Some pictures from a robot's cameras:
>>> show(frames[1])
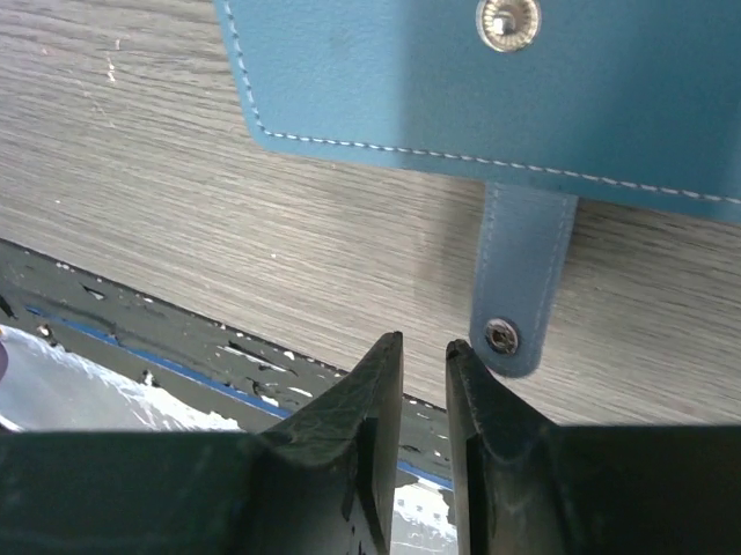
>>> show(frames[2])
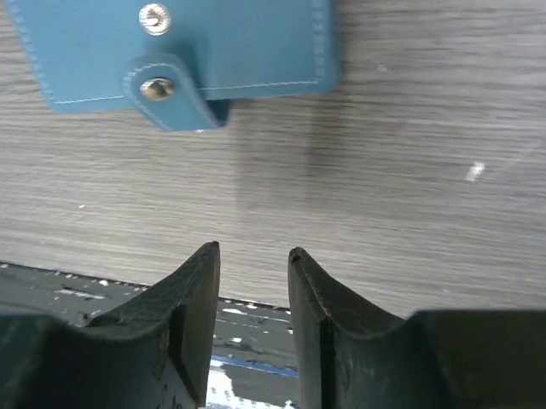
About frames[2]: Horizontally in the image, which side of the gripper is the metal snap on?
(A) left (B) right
A
